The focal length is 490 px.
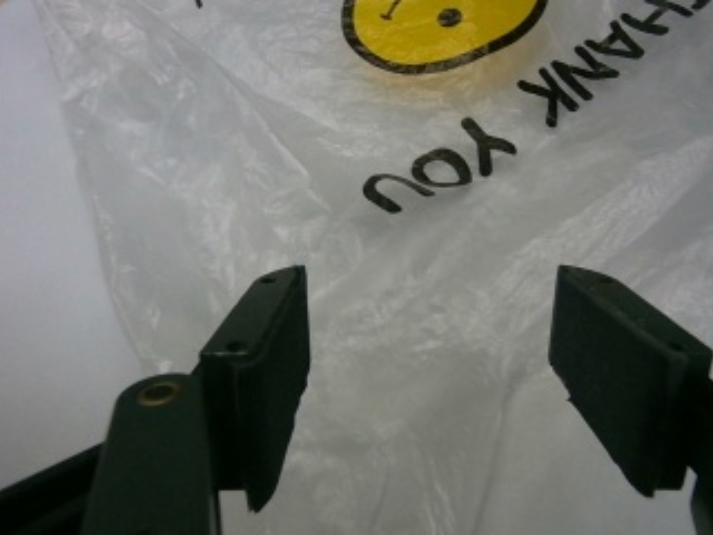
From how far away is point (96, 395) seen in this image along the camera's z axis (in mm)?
193

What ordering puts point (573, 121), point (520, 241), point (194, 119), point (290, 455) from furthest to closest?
point (194, 119)
point (573, 121)
point (520, 241)
point (290, 455)

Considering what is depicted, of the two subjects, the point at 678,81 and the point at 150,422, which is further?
the point at 678,81

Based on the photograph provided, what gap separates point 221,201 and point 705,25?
10.88 inches

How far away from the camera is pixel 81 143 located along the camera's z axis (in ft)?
0.858

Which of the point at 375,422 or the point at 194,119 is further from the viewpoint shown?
the point at 194,119

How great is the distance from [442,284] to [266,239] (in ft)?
0.263

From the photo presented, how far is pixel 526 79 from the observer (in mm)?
247

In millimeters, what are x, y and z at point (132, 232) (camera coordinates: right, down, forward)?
(-102, -16, 229)

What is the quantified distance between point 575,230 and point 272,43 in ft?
0.655

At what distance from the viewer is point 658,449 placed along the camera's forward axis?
0.230 ft

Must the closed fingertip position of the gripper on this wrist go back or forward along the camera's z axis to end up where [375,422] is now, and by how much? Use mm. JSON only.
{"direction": "forward", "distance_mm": 61}

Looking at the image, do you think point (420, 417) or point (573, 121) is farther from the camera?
point (573, 121)

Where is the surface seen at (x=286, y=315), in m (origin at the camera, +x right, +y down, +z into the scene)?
(-0.012, 0.008, 0.086)

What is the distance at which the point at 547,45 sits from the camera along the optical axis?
257 millimetres

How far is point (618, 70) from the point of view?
243 millimetres

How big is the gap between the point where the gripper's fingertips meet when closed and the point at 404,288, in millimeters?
85

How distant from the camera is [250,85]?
0.267 meters

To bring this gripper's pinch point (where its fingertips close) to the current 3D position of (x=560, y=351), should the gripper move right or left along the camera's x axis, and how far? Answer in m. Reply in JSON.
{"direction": "right", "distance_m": 0.025}

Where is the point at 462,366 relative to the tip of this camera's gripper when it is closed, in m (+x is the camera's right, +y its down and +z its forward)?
(0.022, 0.030, 0.067)

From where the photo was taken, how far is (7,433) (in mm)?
189

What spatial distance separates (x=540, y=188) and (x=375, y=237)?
0.078 metres

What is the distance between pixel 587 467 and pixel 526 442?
2.1 cm

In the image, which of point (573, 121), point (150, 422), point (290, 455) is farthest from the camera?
point (573, 121)

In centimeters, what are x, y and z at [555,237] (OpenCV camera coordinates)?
(8.6, -1.3, 20.1)

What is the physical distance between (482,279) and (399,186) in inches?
2.36

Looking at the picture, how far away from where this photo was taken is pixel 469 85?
0.820ft
